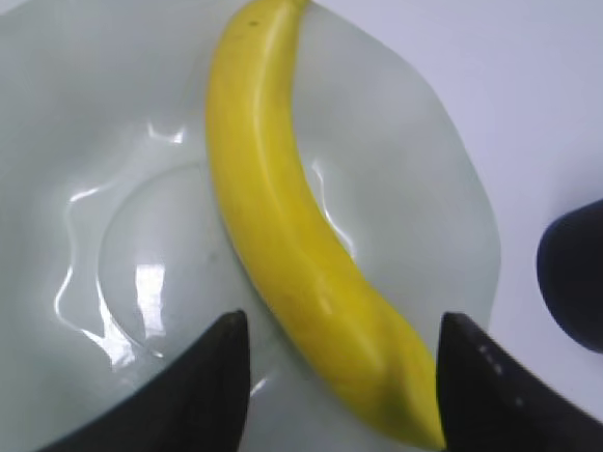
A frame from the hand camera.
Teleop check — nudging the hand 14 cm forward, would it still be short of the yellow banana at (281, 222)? no
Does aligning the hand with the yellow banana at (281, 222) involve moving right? no
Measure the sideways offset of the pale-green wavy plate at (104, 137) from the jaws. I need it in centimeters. 10 cm left
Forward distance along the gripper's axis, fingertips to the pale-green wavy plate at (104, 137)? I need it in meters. 0.11 m
